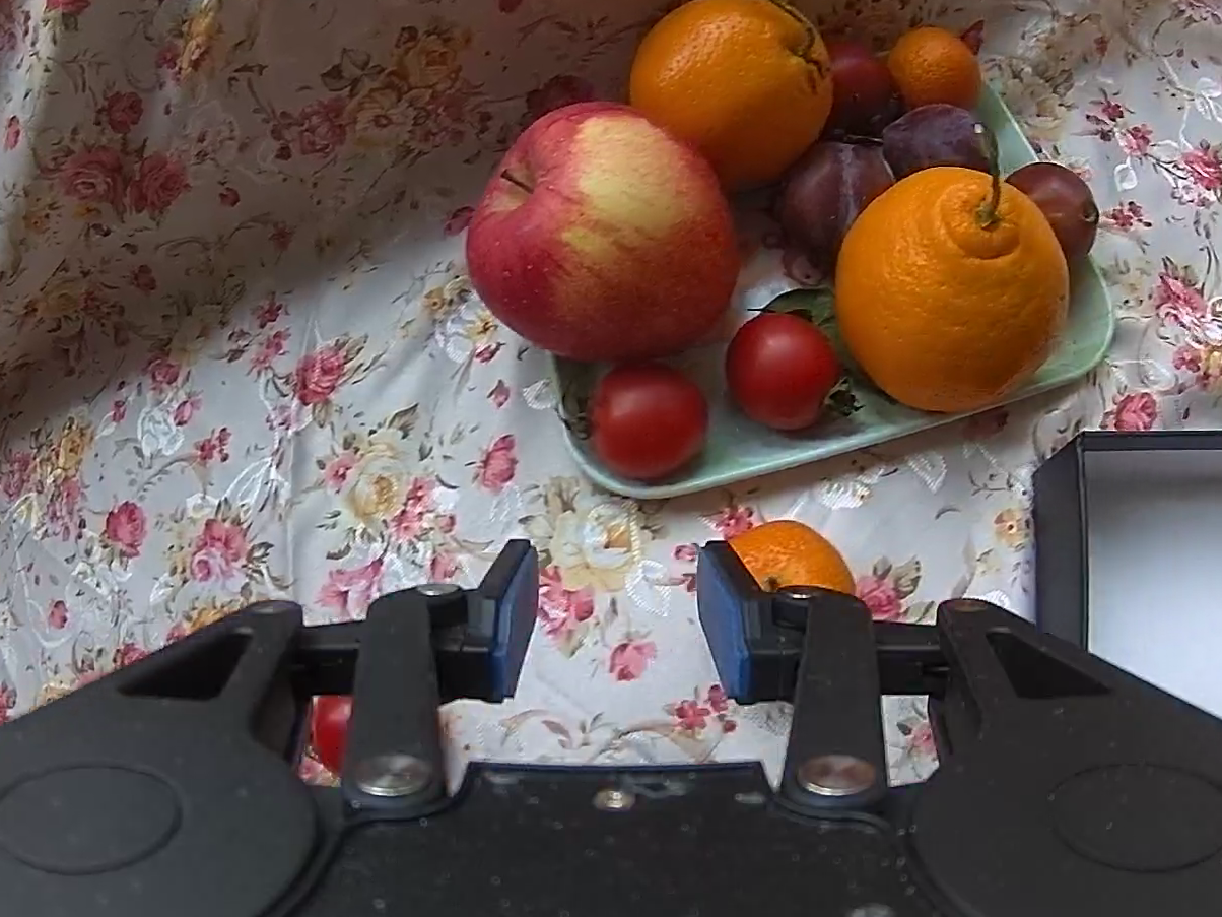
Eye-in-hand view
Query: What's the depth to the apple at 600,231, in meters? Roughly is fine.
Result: It's roughly 0.18 meters from the lens.
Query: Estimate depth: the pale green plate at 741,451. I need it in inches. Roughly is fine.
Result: About 9 inches.
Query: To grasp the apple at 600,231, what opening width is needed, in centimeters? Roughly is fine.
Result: Around 8 centimeters across.
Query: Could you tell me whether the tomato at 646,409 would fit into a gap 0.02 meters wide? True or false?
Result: false
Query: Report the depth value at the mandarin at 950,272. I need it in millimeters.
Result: About 173 millimeters.
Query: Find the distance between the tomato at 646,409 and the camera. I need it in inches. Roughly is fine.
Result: About 8 inches from the camera.
